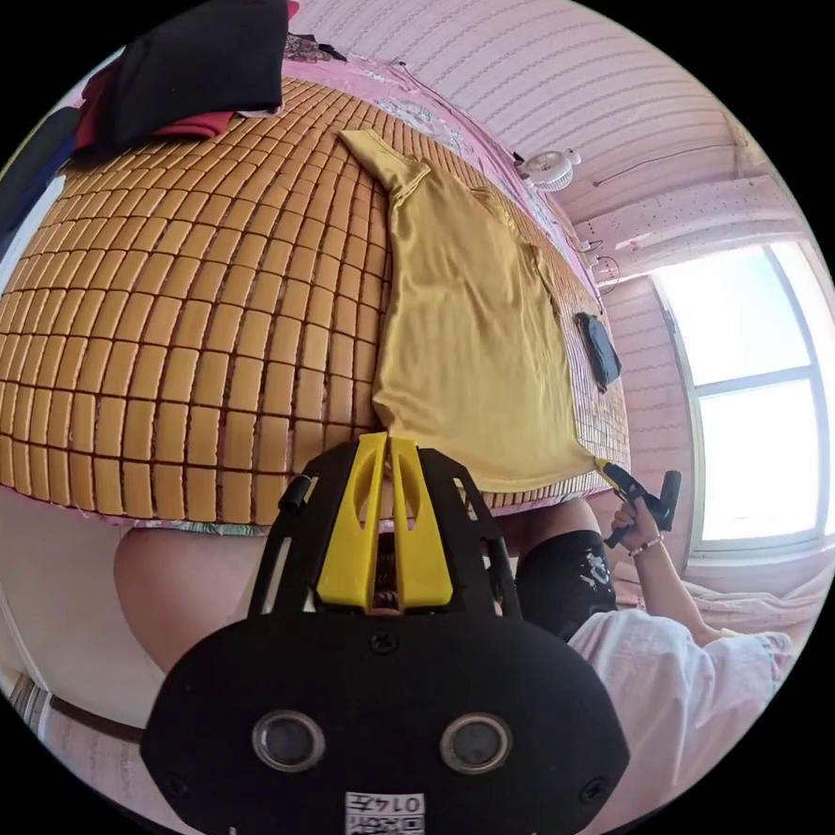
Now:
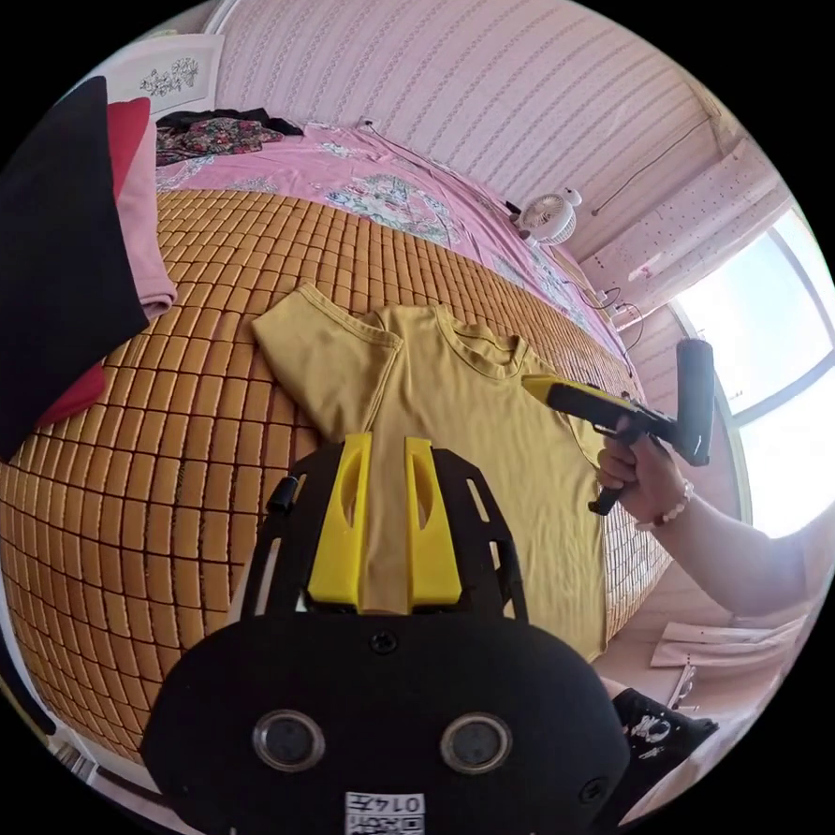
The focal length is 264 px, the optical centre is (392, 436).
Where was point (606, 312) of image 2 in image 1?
[586, 258]
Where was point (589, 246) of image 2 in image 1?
[584, 213]
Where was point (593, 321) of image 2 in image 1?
[573, 259]
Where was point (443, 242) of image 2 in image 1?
[456, 152]
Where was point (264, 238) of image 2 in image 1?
[332, 107]
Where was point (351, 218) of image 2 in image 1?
[390, 117]
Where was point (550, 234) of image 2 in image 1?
[547, 180]
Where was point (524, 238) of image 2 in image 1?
[523, 178]
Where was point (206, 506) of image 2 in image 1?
[292, 192]
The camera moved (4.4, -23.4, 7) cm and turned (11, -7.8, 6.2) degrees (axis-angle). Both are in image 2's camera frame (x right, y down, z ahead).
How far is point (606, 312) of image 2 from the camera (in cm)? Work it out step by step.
Match in image 1: (586, 258)
Lens distortion: too large to triangulate
Depth by eye: about 82.6 cm
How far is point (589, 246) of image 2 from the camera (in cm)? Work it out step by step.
Match in image 1: (584, 213)
Lens distortion: too large to triangulate
Depth by eye: about 118.8 cm
